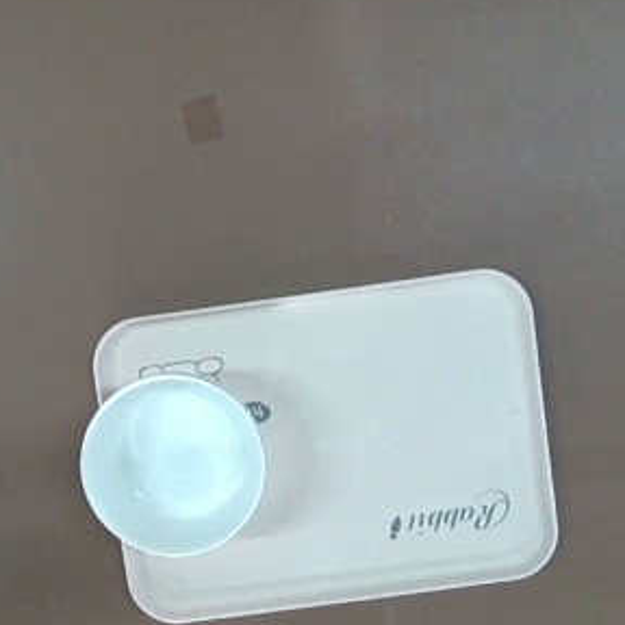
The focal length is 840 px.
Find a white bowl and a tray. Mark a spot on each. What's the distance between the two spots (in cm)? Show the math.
White bowl: at (170, 445), depth ≈ 57.9 cm
Tray: at (393, 398), depth ≈ 58.5 cm
Difference in the image plane ≈ 15.8 cm
Depth difference = 58.5 - 57.9 = 0.6 cm
Total distance = √(difference in the image plane² + depth difference²) = √(15.8² + 0.6²) = 15.8 cm
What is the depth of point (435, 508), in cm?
59.0
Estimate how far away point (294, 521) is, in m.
0.593
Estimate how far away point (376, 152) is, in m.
0.574
